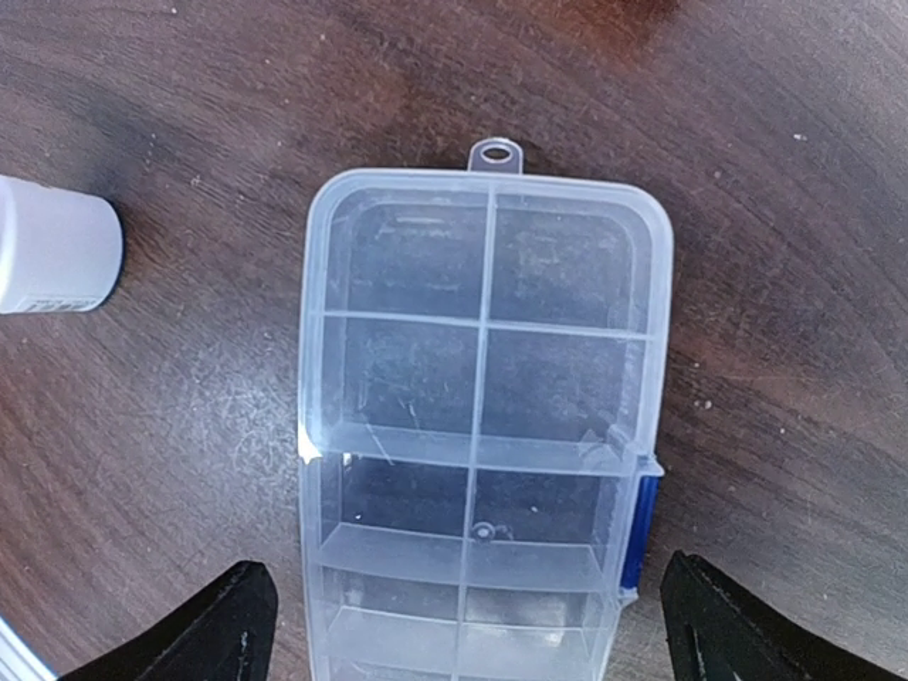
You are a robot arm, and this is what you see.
* **depth at the small white bottle @ (61, 237):** 85 mm
* **the small white bottle @ (61, 237) alignment move from the tool axis:** left: 97 mm and up: 74 mm
